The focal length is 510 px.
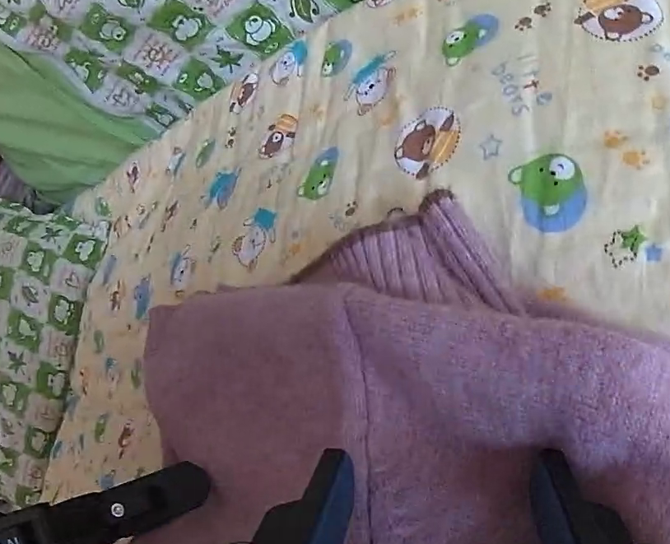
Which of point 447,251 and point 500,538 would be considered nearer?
point 500,538

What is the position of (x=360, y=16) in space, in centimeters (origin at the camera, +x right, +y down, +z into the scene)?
(0.8, -14.7, 26.5)

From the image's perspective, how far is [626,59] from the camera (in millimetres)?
142

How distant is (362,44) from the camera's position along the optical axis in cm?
25.6

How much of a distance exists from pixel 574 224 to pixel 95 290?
0.46 metres

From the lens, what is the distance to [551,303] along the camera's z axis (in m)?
0.14

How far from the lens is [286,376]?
0.16 m

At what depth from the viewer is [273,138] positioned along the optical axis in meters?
0.29

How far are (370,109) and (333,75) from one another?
52 millimetres

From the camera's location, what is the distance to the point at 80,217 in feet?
1.79

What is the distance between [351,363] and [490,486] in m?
0.05

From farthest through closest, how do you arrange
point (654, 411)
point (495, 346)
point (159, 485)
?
point (159, 485) → point (495, 346) → point (654, 411)

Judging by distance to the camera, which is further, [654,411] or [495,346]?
[495,346]

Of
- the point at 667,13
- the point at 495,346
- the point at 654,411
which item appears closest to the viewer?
the point at 654,411

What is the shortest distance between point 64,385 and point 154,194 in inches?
9.53

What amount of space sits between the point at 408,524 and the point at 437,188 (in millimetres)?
105

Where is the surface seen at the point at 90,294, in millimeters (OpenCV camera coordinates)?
(-258, 16, 482)

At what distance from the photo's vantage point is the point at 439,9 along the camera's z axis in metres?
0.22

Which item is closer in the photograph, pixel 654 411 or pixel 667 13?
pixel 654 411

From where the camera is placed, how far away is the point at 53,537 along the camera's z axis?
133mm

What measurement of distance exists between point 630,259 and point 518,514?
7.8 cm

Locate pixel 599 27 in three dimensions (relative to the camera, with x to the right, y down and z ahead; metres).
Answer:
(0.092, -0.095, 0.153)

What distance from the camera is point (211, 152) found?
354mm
